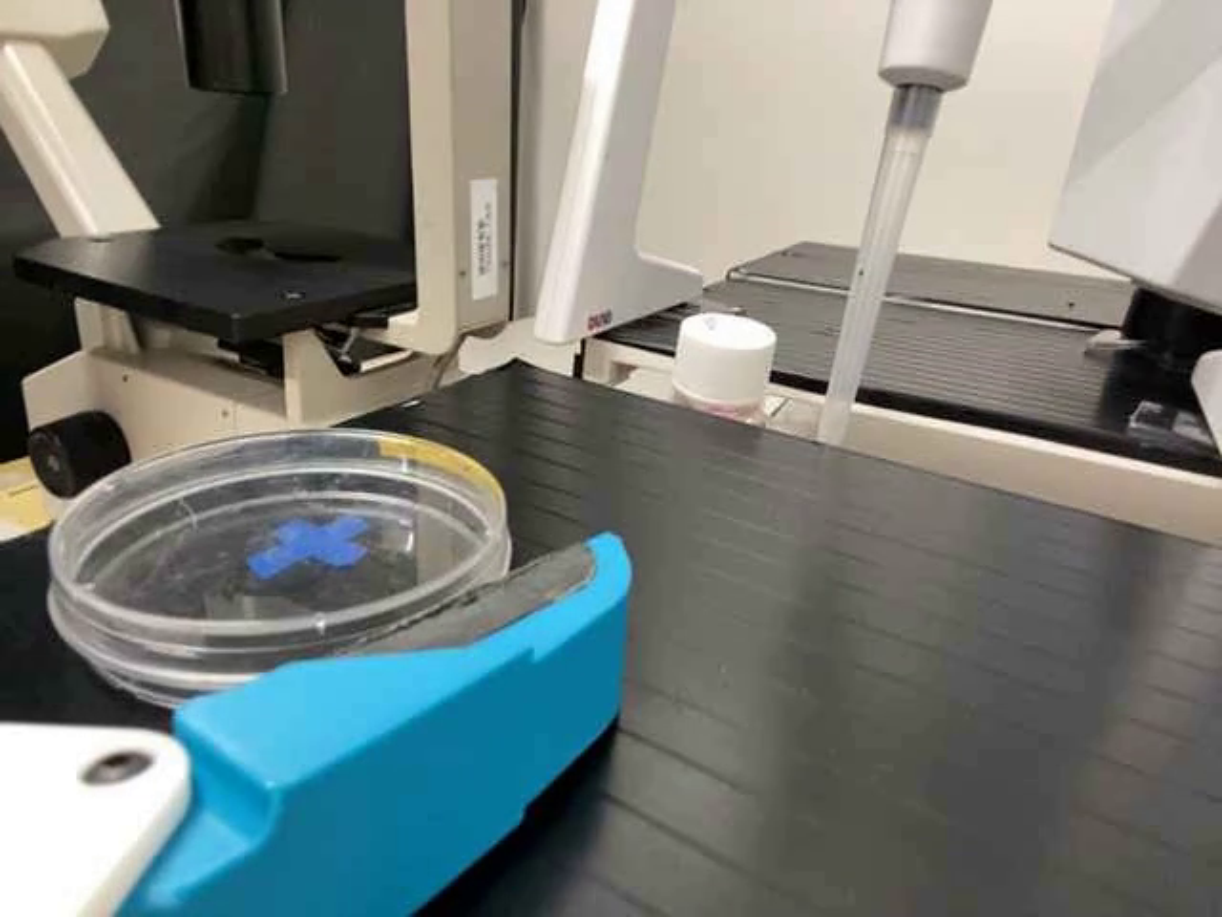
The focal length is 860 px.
Q1. Width across the white-capped bottle @ column 726, row 360, please.
A. 7.9 cm B. 2.2 cm C. 4.1 cm
A1. C. 4.1 cm

